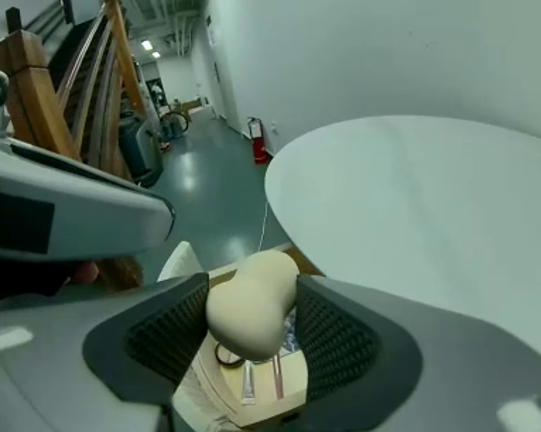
Distance of the spot at pixel column 91, row 36 from the lens, in inches? Leave out the unit. -> 35.2
The spot at pixel column 84, row 202 or the spot at pixel column 150, row 202: which one is farther away from the camera? -> spot at pixel column 150, row 202
Judge whether the spot at pixel column 418, row 38 lies more than 7.9 in away from the camera. (Y/N) -> Y.
What's the length of the vector from the spot at pixel column 150, row 202 to the spot at pixel column 418, row 38, in inches? Leave out the unit. -> 29.1
Is the spot at pixel column 437, row 175 less than 20 in away from where the picture was taken? (Y/N) -> Y.
Can you see whether the spot at pixel column 356, row 228 or the spot at pixel column 69, row 117 is farther from the camera? -> spot at pixel column 69, row 117
Find the real distance, not the image one, between the spot at pixel column 69, row 117 and the spot at pixel column 91, row 36. Measure in inches. Leave out the unit. -> 31.8
